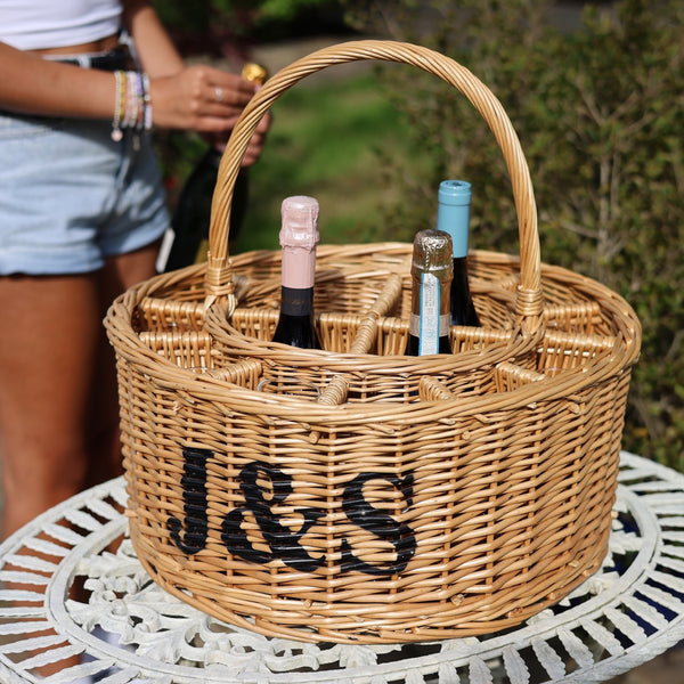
**Question:** Determine whether the dark green bottle at (459, 243) or the champagne bottle at (200, 204) is closer to the camera.
**Answer:** The dark green bottle.

**Question:** Roughly how far is the dark green bottle at (459, 243) from the bottle foil cap at (433, 253) in the actual scene? Round it.
**Answer:** 0.1 m.

**Question:** Between the wicker basket and the beaded bracelet at (131, 103), which is nearer the lens?
**Answer:** The wicker basket.

**Question:** Please identify which of the spot at pixel (49, 193) and the bottle foil cap at (433, 253) is nearest the camera.
**Answer:** The bottle foil cap at (433, 253).

**Question:** Give the 3D distance separating the beaded bracelet at (131, 103) and the spot at pixel (31, 573). Round it.
**Answer:** 0.5 m.

**Question:** How far is the wicker basket at (371, 429) from the champagne bottle at (200, 204)? Round it.
**Answer:** 0.7 m.

